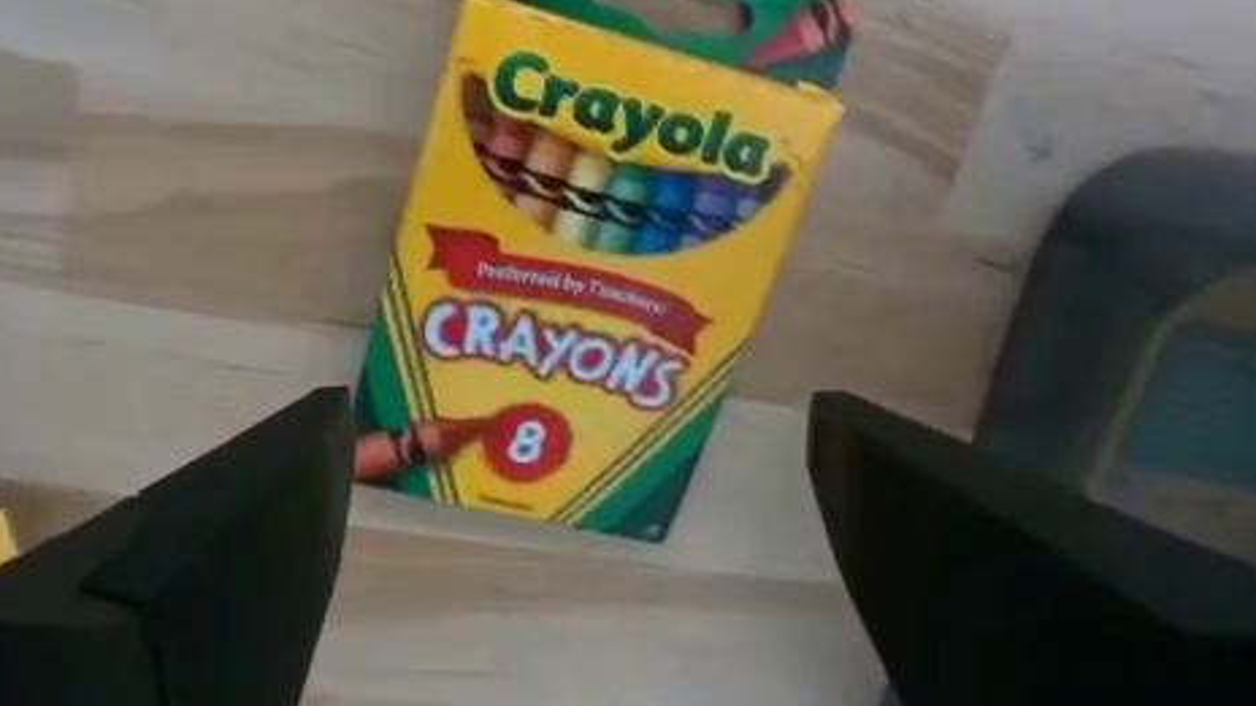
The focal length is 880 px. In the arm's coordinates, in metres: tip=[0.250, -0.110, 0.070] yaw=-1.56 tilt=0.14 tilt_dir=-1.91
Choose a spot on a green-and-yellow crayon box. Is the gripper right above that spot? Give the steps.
Green-and-yellow crayon box: at (623, 142)
Spot straight below the gripper: (512, 238)
Gap right in the image ≈ 0.021 m
Gap up in the image ≈ 0.018 m
Image right, in the arm's axes = (cos(yaw), sin(yaw)) = (cos(-1.56), sin(-1.56)) = (0.011, -1.000)
Image up, in the arm's axes = (-sin(yaw), cos(yaw)) = (1.000, 0.011)
Move = gap right * image right + gap up * image up = 0.021 * (0.011, -1.000) + 0.018 * (1.000, 0.011) = (0.018, -0.021) m
Goal = tip + move = (0.250, -0.110) + (0.018, -0.021) = (0.268, -0.131) m
Length of the move = sqrt(0.018^2 + (-0.021)^2) = 0.028 m
Lined up (within 0.02 m)? 0.028 >= 0.02, so no
